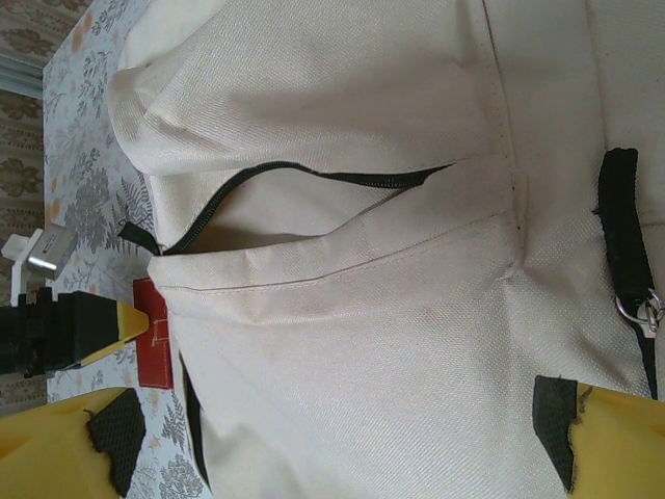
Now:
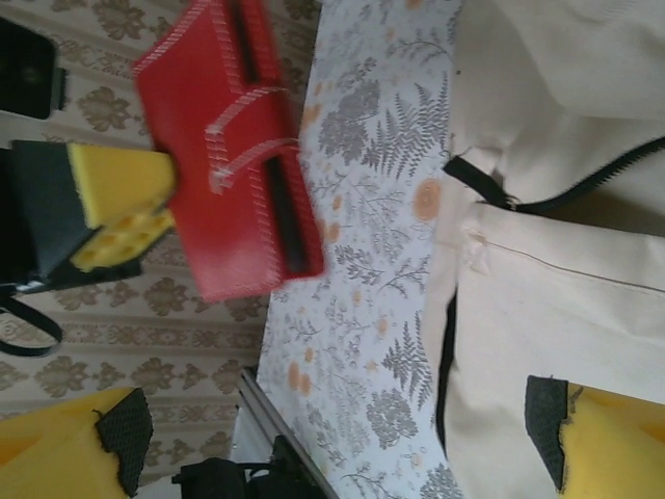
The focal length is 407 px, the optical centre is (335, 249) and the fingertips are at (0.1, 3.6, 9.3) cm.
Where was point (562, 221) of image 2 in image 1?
[192, 254]
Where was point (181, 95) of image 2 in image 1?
out of view
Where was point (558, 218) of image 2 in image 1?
[189, 252]
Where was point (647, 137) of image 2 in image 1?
[221, 181]
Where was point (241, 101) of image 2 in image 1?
out of view
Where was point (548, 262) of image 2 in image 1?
[195, 288]
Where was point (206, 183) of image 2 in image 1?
out of view
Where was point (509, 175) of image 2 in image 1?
[156, 229]
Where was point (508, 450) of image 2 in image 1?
[251, 458]
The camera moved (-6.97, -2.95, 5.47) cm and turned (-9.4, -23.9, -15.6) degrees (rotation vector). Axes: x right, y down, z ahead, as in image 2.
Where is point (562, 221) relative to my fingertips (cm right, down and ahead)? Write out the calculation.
In image 1: (192, 254)
Lens distortion: small
Corrected for the turn = (192, 254) rotated by (9.4, 23.9, 15.6) degrees = (378, 173)
Disparity in x = 378 - 562 = -184 px
Pixels from centre = 378 - 335 = 43 px
Depth = (focal length × move right - pixels from centre × move ahead) / disparity = (407 × (-6.97) - 43 × 5.47) / (-184) = (-2836.79 - 235.21) / (-184) = -3072 / (-184) = 16.7 cm
Right of the camera = (x - centre x) × depth / focal length = (562 - 335) × 16.7 / 407 = 9.3 cm
Down from the camera = (y - centre y) × depth / focal length = (221 - 249) × 16.7 / 407 = -1.1 cm
Offset = (right, down, depth) - fingertips = (9.3, -1.1, 16.7) - (0.1, 3.6, 9.3) = (9.2, -4.7, 7.4) cm
Would the fingertips close on that exact spot? no
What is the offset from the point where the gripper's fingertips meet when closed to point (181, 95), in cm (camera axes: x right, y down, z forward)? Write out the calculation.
In image 1: out of view, so can't triangulate
Depth by eye ≈ 15.5 cm
Right of the camera = (x - centre x) × depth / focal length = (181 - 335) × 15.5 / 407 = -5.9 cm
Down from the camera = (y - centre y) × depth / focal length = (95 - 249) × 15.5 / 407 = -5.9 cm
Offset = (right, down, depth) - fingertips = (-5.9, -5.9, 15.5) - (0.1, 3.6, 9.3) = (-6.0, -9.5, 6.2) cm
Would the fingertips close on that exact spot? no
